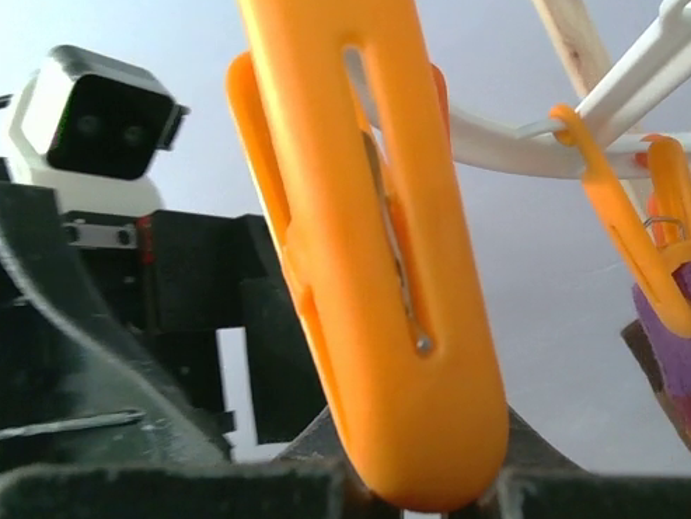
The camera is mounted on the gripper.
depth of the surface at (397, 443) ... 6.0 cm
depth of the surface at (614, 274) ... 54.5 cm
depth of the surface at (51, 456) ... 19.0 cm
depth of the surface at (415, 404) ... 6.0 cm
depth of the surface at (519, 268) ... 55.2 cm
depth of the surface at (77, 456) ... 18.5 cm
